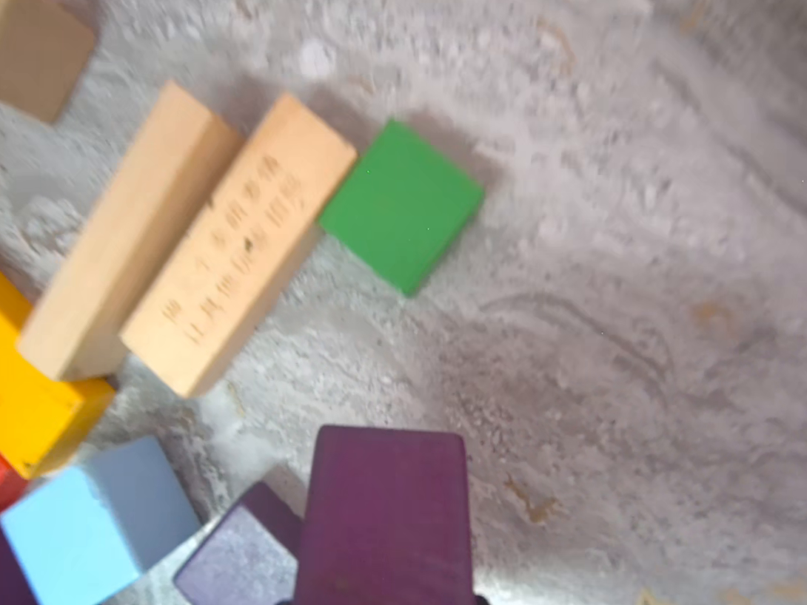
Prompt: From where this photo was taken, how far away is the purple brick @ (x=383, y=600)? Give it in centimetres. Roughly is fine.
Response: Its depth is about 8 centimetres.

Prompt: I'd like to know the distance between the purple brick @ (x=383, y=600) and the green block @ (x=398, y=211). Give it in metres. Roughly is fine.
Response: approx 0.08 metres

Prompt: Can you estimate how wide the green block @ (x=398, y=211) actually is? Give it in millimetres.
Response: I'd put it at 29 millimetres.

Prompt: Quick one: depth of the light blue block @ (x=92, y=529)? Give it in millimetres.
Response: Depth: 120 millimetres.

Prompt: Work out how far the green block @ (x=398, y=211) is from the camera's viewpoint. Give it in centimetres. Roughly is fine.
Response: Roughly 12 centimetres.

